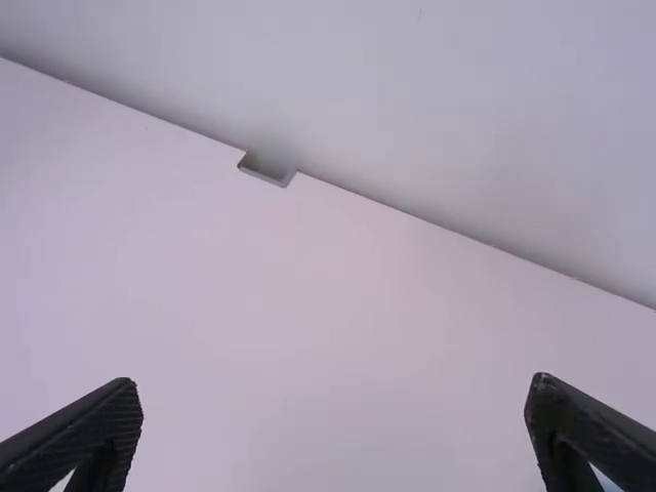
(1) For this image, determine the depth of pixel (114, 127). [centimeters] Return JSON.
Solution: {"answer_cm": 47.8}
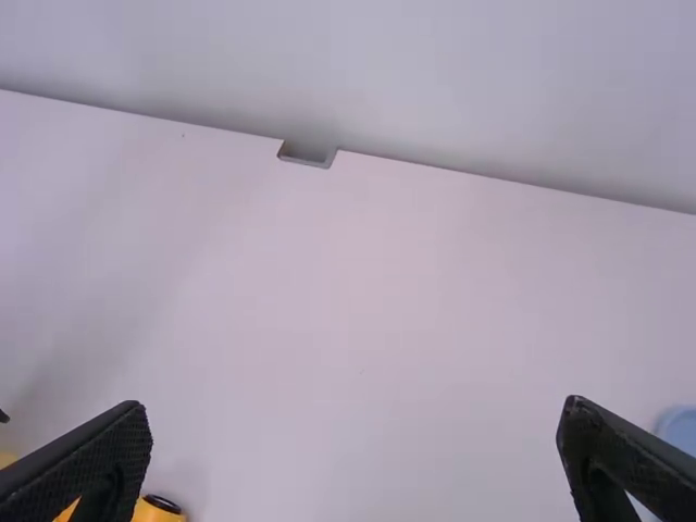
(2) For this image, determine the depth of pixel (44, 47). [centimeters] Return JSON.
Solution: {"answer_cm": 52.2}
